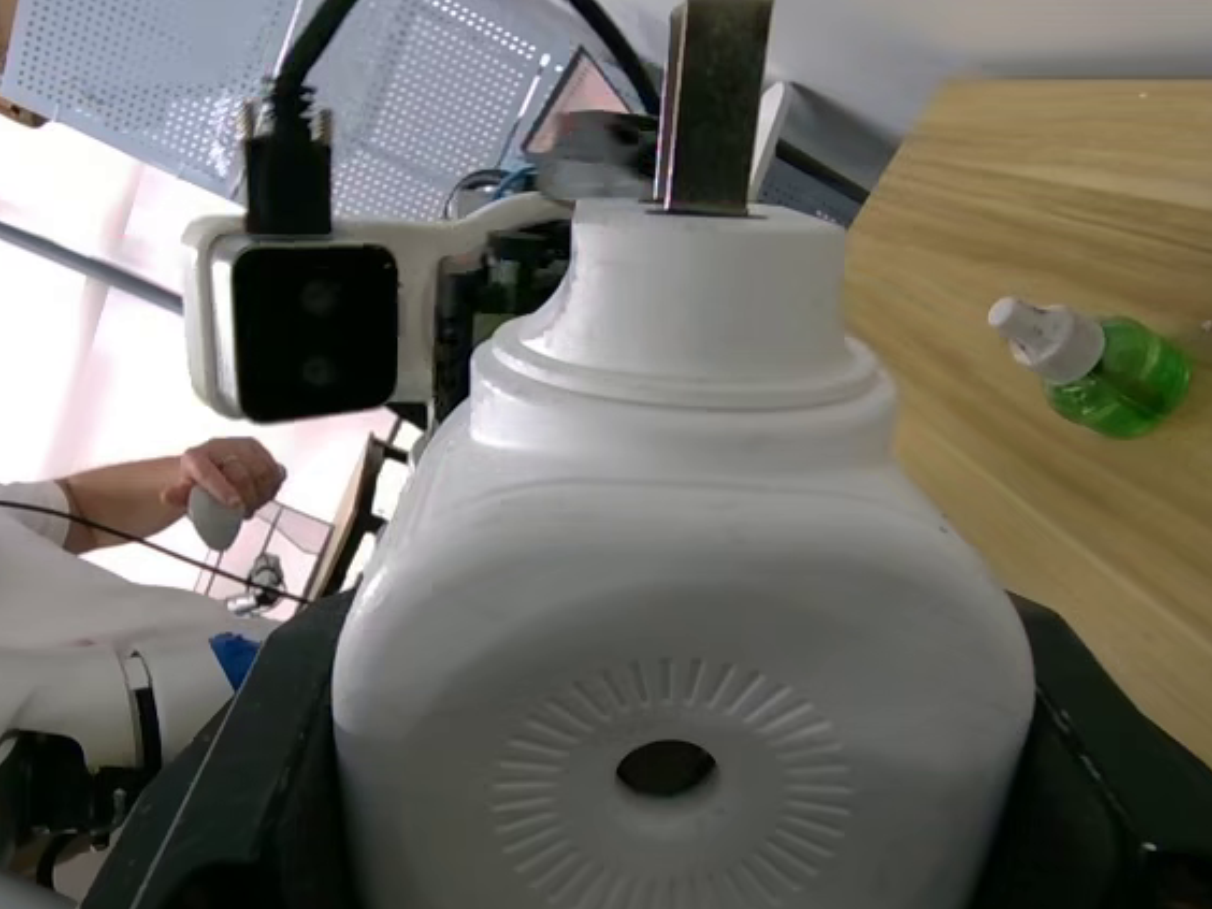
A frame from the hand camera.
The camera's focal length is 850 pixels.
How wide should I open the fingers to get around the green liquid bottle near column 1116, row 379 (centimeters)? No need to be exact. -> In reality, the green liquid bottle near column 1116, row 379 is 4 centimeters wide.
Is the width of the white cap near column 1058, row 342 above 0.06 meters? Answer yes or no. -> no
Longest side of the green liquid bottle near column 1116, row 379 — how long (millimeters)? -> The longest side of the green liquid bottle near column 1116, row 379 is approximately 70 millimeters.
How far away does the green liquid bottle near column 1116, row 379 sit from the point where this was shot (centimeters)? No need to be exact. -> The green liquid bottle near column 1116, row 379 sits 33 centimeters from the camera.
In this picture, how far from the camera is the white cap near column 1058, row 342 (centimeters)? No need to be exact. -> The z-distance from the camera to the white cap near column 1058, row 342 is 33 centimeters.
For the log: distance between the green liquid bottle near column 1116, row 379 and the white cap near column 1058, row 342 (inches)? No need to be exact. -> The white cap near column 1058, row 342 lies at a distance from the green liquid bottle near column 1116, row 379 of about 1 inch.
